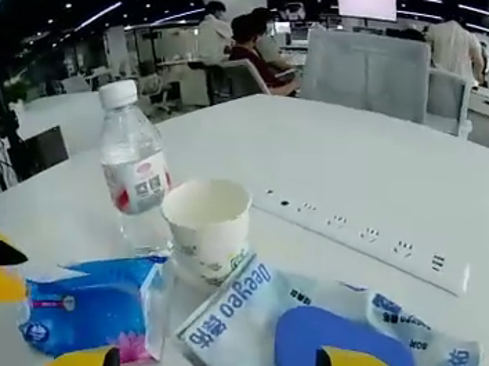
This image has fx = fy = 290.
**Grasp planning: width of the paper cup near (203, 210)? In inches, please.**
Around 2.3 inches across.

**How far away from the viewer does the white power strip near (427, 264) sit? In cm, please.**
I'd say 24.8 centimeters.

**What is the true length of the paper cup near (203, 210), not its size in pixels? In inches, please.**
It's about 3.5 inches long.

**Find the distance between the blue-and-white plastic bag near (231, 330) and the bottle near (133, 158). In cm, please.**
About 16.5 centimeters.

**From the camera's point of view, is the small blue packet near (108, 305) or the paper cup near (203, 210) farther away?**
That's the paper cup.

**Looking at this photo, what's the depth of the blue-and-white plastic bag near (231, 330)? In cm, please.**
The depth is 21.1 centimeters.

